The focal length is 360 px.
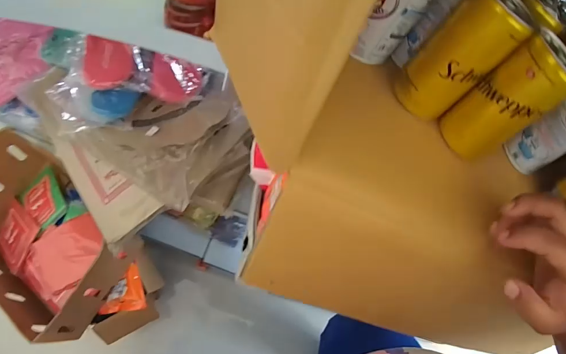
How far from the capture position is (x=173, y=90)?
1.635 feet

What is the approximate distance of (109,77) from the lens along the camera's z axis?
17.69 inches

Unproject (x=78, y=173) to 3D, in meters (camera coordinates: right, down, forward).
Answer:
(-0.346, -0.018, 0.532)

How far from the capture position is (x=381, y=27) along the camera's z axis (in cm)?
26.1

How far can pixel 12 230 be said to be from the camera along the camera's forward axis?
2.220 ft

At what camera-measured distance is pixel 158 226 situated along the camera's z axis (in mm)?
886

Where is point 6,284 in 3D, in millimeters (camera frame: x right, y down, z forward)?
(-628, 209, 592)

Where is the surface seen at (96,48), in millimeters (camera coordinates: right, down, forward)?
(-279, -209, 463)

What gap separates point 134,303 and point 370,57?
0.718 meters

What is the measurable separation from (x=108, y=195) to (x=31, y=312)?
14.10 inches

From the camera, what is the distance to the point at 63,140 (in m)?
0.528

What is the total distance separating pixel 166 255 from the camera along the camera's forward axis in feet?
3.066

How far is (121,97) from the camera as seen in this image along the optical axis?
18.63 inches

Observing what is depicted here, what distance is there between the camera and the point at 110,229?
0.518 m
